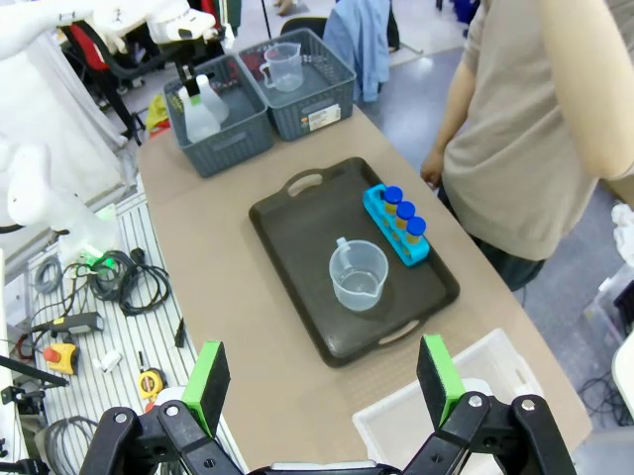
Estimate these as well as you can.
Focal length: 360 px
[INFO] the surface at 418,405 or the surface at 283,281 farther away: surface at 283,281
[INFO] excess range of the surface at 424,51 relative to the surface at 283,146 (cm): 158.2
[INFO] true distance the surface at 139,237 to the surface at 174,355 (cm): 37.5
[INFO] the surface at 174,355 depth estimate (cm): 79.8
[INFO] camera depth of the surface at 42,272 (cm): 93.3
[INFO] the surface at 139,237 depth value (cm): 96.2
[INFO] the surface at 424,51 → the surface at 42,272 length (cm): 280.8
